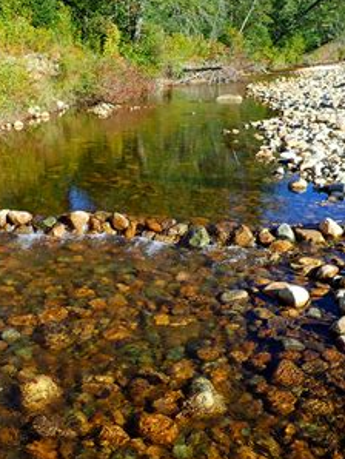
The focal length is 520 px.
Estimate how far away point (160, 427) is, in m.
3.586
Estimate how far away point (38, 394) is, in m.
3.977
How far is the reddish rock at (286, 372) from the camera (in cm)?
414.8
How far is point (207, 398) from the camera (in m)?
3.836
